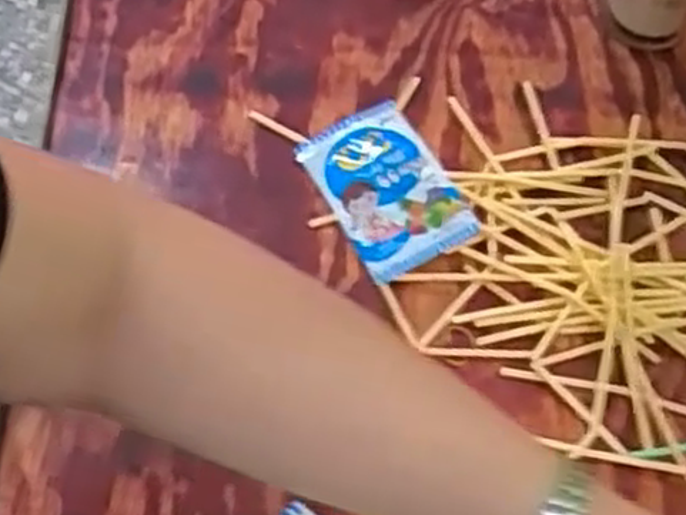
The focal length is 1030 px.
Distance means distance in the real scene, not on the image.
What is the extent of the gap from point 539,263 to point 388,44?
18.8 cm

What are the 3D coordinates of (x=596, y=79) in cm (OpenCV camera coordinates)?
(16.5, -11.6, 65.8)

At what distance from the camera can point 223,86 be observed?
0.642 metres

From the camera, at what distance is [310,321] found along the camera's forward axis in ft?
1.199

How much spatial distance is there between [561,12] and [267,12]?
198 millimetres

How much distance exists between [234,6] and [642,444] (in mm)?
375

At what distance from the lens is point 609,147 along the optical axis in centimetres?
62.2

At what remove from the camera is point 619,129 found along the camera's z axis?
2.063 ft

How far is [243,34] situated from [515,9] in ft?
0.601

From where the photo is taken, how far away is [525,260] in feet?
1.870

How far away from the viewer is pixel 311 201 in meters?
0.601

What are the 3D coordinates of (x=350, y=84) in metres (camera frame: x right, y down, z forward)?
(0.005, -0.109, 0.648)

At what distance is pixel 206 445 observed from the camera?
382mm

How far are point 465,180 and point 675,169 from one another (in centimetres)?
13.5

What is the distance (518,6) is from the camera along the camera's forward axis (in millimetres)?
686

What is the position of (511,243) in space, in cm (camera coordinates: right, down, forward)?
(9.5, -0.8, 57.7)

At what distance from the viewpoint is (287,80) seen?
65.1cm
